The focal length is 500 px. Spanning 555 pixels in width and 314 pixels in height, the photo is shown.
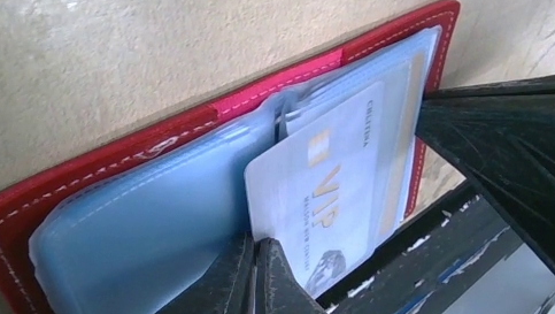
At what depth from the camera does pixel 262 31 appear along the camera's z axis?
4.84 inches

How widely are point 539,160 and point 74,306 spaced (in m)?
0.14

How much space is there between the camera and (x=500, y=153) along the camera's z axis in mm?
167

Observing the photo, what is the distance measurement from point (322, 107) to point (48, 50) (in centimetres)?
7.3

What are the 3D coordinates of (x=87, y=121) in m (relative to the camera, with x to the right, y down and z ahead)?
(-0.040, -0.007, 0.103)

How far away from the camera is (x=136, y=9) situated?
0.322ft

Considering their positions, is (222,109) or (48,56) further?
(222,109)

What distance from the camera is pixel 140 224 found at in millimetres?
116

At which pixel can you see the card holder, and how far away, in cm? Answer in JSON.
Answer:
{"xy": [132, 152], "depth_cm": 11.2}

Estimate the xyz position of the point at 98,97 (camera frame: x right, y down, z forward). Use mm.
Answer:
(-37, -12, 102)

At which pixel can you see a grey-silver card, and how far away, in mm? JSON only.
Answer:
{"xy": [316, 190], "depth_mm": 158}

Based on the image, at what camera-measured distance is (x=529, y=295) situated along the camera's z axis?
60.6 cm

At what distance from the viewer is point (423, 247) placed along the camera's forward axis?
0.912 feet

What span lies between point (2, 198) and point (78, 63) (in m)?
0.03

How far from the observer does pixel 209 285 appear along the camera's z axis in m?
0.10

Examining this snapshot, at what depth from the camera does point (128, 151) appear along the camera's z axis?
111mm

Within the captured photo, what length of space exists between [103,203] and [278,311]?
0.150 ft

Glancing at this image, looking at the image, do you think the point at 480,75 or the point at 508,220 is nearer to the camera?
the point at 508,220
